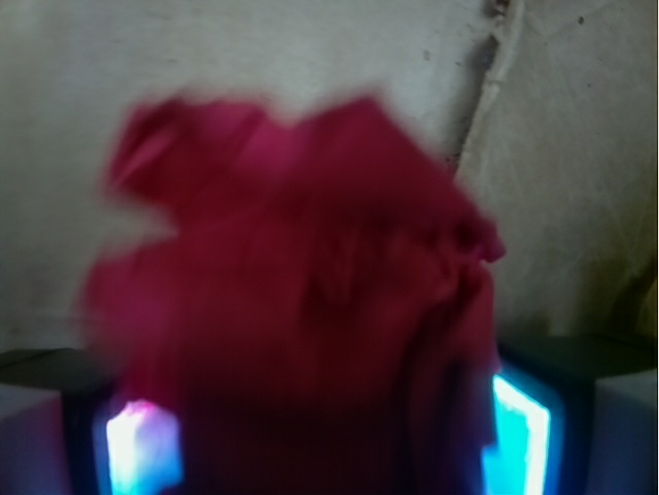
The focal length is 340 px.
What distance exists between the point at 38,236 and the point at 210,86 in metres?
0.047

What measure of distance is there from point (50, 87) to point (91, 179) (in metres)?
0.019

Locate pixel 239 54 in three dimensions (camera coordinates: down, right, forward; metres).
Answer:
(-0.039, -0.015, 0.066)

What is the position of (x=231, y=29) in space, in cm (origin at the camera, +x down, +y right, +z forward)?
(-4.4, -1.6, 6.5)

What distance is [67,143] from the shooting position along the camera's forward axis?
0.064 meters

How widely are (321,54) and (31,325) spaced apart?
0.083 m

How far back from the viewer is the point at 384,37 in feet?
0.229

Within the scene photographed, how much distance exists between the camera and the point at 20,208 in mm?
65

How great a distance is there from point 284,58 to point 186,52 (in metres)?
0.019

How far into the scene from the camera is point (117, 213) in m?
0.062

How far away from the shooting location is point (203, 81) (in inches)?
2.49

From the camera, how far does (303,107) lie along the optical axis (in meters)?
0.065

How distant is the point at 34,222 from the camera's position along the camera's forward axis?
0.066 meters

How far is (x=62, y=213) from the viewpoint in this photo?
0.218ft

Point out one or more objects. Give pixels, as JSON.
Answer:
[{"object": "red paper", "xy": [299, 288]}]
